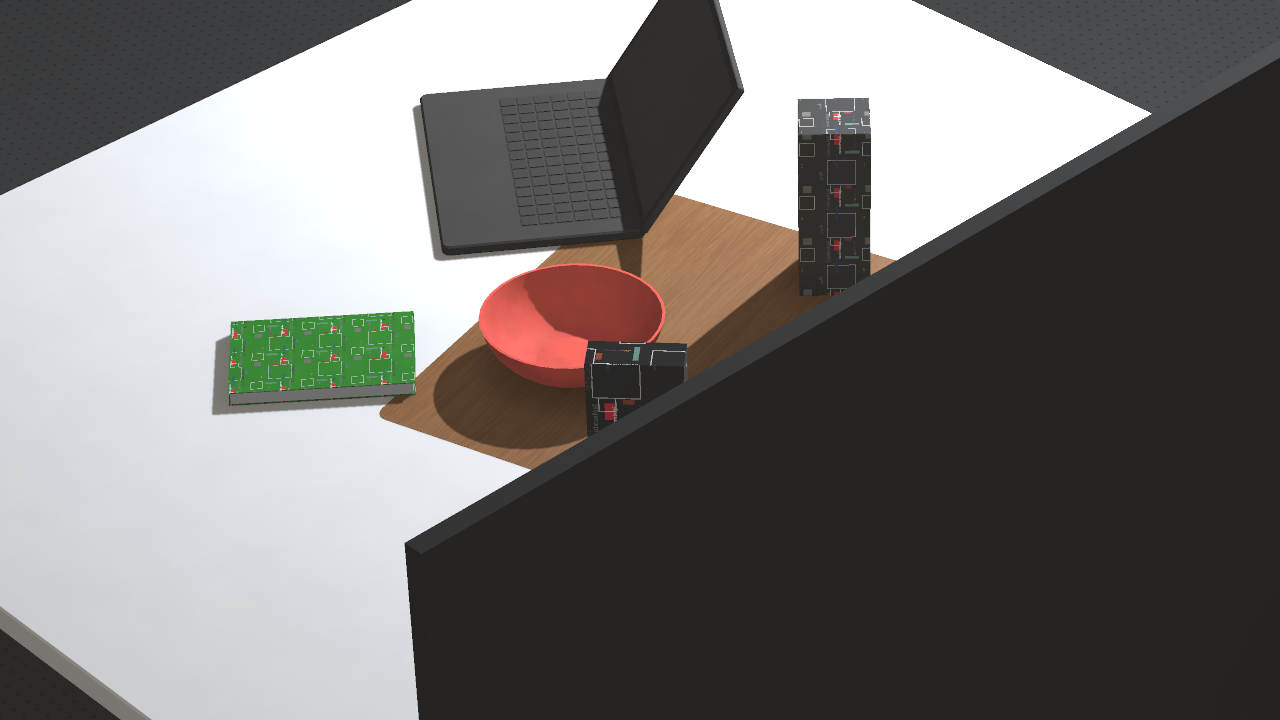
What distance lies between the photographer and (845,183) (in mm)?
3916

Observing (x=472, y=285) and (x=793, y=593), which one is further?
(x=472, y=285)

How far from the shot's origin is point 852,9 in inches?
176.42

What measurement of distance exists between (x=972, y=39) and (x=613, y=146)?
1.544 ft

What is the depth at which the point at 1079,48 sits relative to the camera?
5.810 meters

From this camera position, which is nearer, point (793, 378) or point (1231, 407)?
point (793, 378)

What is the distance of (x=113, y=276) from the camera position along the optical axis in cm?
406.6

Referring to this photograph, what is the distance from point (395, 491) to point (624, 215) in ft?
1.682

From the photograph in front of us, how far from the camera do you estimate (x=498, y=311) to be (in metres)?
3.922

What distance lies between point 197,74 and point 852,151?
6.998 ft

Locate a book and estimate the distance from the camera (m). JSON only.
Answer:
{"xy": [322, 358], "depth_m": 3.903}

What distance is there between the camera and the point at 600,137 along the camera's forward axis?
4.240 metres

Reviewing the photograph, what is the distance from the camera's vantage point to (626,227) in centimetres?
409.2

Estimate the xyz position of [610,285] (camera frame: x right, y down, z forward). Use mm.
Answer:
(-30, -76, 3952)

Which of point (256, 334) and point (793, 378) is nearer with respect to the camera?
point (793, 378)

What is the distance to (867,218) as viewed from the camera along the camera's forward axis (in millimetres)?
3940

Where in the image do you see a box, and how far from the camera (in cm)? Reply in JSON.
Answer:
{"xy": [833, 194], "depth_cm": 392.4}

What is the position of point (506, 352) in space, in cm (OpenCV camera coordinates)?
(-13.5, -0.8, 389.7)

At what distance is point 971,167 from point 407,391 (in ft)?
2.348
